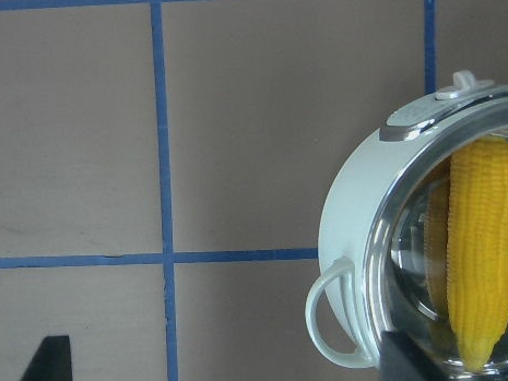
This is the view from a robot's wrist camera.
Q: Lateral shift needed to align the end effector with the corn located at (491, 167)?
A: Right 8 inches
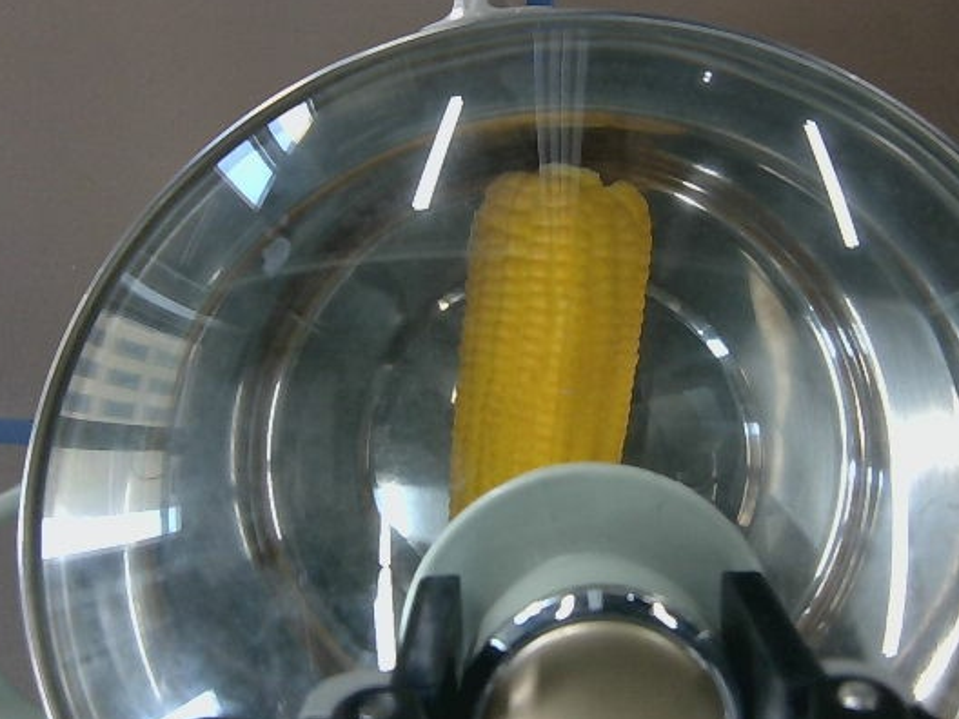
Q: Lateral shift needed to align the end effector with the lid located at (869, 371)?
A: Right 3 inches
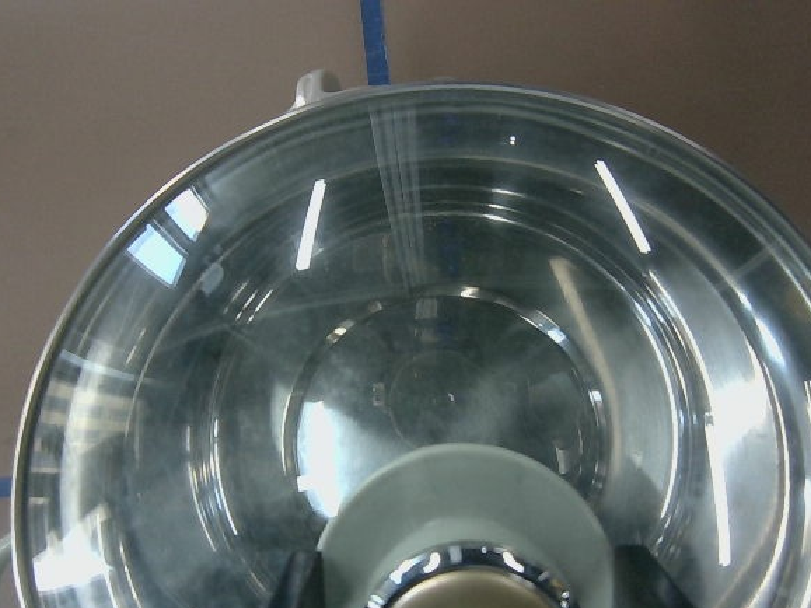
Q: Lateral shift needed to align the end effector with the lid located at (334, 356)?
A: Left 2 inches
